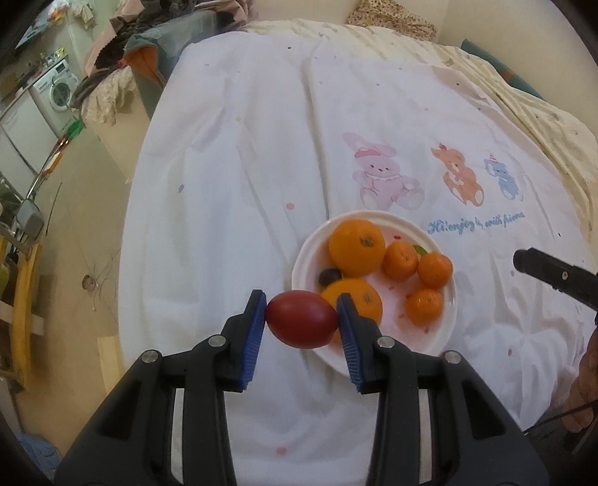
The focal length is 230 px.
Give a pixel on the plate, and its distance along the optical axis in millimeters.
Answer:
[447,322], 214 millimeters

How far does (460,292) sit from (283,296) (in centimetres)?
25.9

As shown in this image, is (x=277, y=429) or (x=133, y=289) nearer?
(x=277, y=429)

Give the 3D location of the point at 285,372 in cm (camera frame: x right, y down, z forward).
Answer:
(-1.4, 12.5, 19.2)

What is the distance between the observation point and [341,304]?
10.8cm

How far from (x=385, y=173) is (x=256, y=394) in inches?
13.21

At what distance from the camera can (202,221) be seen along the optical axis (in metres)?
0.24

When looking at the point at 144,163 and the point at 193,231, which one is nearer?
the point at 193,231

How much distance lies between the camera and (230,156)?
0.30m

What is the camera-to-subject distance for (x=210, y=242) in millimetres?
232

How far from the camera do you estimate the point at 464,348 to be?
21.1 centimetres

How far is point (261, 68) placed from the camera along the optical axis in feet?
1.36

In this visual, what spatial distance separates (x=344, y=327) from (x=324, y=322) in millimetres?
11

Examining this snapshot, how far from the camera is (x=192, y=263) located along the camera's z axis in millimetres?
214

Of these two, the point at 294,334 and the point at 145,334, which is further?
the point at 145,334

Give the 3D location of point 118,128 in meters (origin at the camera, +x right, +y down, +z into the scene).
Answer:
(-0.589, -0.360, 0.505)

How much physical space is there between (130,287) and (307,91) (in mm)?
449

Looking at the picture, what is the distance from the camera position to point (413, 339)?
0.725ft
